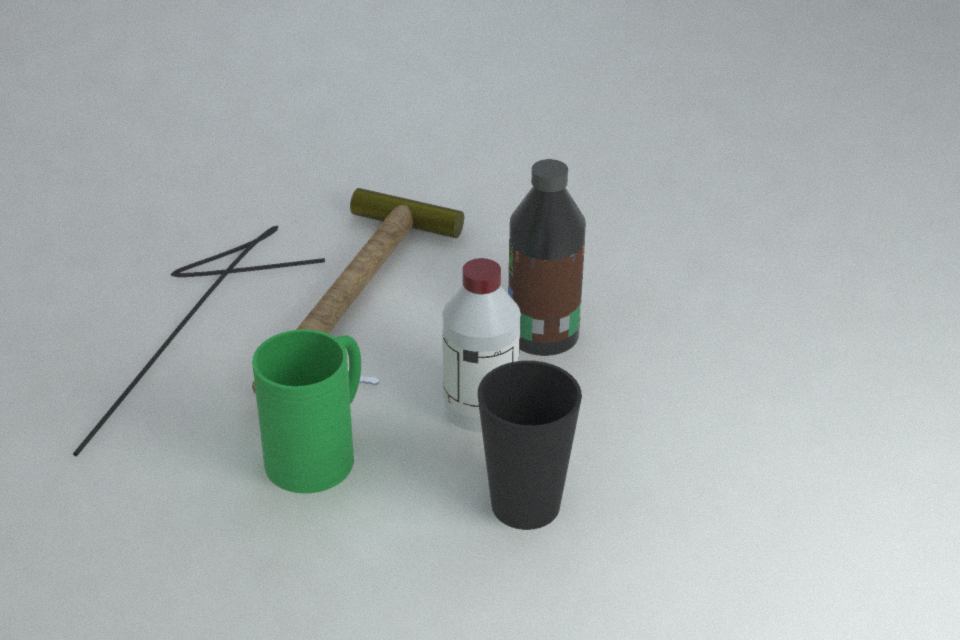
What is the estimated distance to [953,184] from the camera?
148.9 centimetres

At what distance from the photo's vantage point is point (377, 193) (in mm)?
1421

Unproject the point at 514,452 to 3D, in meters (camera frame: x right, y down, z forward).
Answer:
(0.025, 0.095, 1.041)

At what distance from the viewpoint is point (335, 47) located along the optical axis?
5.646 feet

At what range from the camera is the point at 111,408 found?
47.26 inches

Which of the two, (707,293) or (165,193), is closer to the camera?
(707,293)

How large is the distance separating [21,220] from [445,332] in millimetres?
519

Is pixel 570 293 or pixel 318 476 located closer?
pixel 318 476

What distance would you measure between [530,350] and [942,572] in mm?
389

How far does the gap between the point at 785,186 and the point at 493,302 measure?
48.4 centimetres

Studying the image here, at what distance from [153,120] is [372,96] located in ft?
0.792

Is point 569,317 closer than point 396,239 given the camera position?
Yes

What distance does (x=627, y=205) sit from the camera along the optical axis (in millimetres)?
1454

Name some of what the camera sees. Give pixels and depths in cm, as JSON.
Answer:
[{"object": "mug", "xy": [308, 413], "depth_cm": 108.0}]

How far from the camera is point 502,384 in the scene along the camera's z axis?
1.082 meters

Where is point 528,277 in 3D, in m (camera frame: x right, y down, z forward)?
(0.041, -0.036, 1.218)

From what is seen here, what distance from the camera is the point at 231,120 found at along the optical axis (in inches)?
62.35

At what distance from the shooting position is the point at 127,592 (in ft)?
3.438
